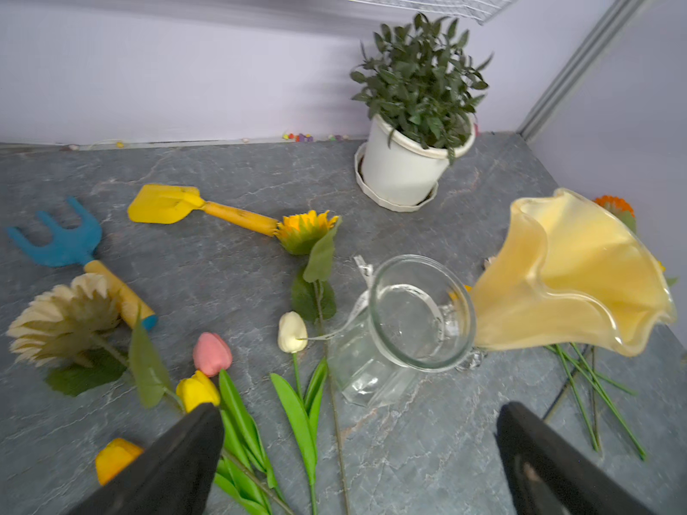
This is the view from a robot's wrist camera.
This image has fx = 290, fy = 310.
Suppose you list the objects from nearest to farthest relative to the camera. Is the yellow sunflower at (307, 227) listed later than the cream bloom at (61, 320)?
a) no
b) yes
b
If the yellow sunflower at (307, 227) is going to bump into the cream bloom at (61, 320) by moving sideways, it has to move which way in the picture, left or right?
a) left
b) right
a
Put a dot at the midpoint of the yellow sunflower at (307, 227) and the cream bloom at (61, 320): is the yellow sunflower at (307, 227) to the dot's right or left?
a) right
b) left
a
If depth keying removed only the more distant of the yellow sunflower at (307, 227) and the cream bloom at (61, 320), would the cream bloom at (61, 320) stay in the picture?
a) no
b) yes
b
